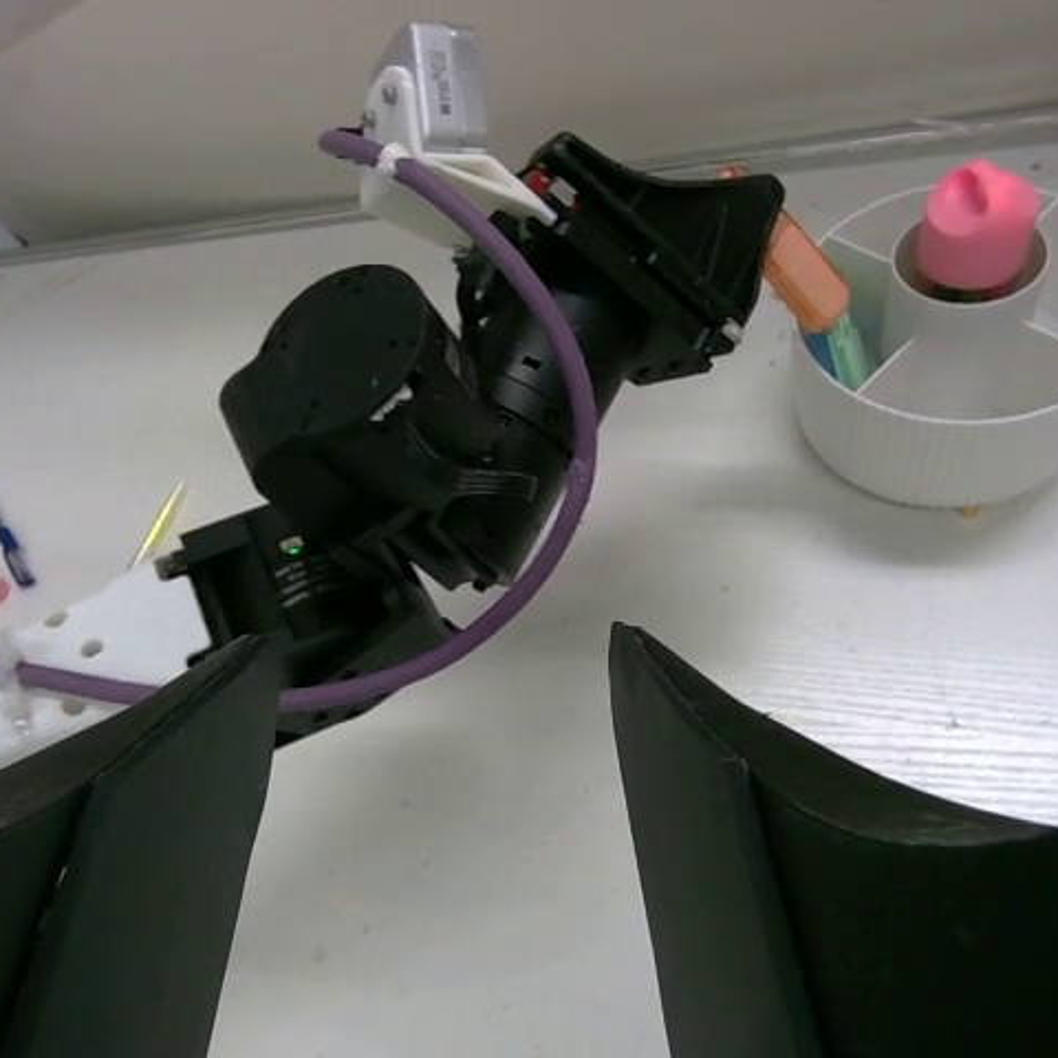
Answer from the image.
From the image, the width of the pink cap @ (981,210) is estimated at 0.04 m.
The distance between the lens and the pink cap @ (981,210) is 0.34 m.
